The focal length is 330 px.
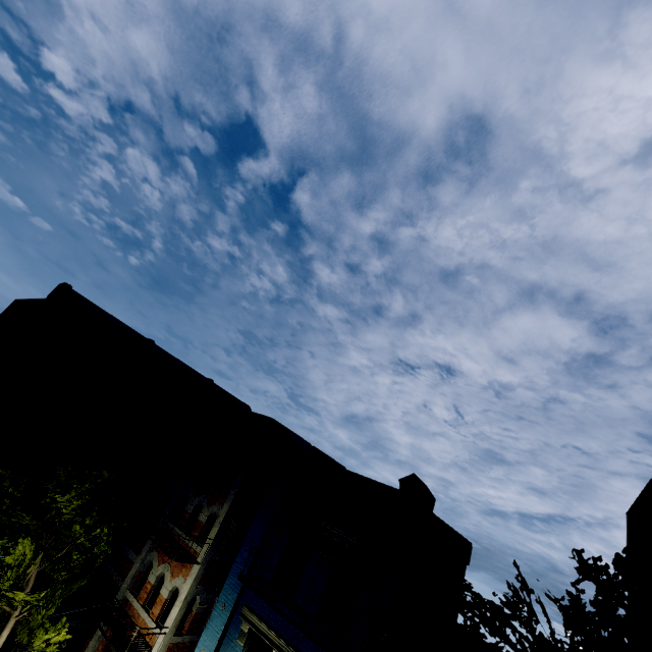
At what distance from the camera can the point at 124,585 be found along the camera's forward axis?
12.6 m

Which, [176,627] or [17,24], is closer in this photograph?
[176,627]

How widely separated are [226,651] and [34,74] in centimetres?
11625

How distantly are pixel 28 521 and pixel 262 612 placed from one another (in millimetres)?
7006

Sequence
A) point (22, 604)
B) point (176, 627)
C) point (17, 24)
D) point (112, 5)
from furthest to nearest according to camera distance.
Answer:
point (112, 5) → point (17, 24) → point (176, 627) → point (22, 604)

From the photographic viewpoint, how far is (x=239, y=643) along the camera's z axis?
9.48 m

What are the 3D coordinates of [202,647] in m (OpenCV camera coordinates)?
(-3.69, 9.59, 9.73)

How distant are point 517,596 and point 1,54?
388 ft

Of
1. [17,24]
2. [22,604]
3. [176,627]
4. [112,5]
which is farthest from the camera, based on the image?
[112,5]

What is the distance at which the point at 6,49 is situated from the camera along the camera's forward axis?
2827 inches

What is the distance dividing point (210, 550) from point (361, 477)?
21.7 ft

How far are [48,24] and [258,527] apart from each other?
115m

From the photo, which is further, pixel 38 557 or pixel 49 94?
pixel 49 94

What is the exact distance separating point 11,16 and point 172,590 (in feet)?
372

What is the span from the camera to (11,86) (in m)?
75.4

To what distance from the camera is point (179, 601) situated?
438 inches

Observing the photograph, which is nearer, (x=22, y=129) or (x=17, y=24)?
(x=17, y=24)

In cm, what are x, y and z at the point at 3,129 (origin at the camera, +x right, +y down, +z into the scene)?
(-7671, -4666, 7756)

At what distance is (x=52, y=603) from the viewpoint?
8.52 metres

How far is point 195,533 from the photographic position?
497 inches

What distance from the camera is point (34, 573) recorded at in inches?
370

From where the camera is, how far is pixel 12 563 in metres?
8.51

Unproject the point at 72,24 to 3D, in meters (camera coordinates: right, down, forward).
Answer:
(-58.78, -69.89, 75.69)
